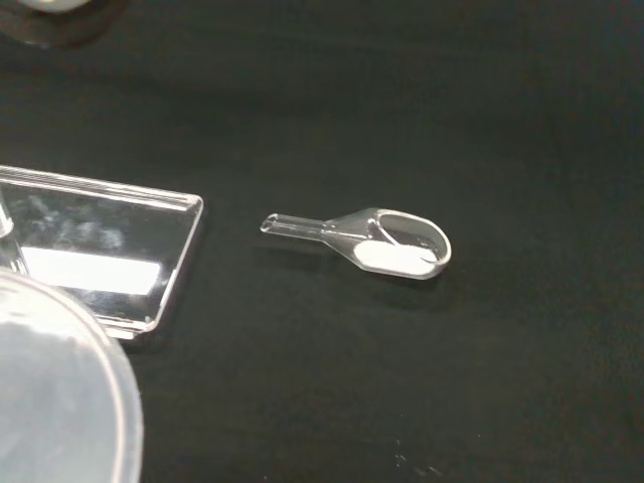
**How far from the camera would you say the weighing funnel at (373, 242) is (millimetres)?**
About 337 millimetres.

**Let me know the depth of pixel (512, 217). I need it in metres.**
About 0.39 metres.

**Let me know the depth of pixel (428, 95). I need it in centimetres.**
About 47 centimetres.

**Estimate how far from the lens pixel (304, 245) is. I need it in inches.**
About 14 inches.

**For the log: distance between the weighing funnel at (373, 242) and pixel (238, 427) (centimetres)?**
About 12 centimetres.

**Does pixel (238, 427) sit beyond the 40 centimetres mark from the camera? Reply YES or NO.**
NO.

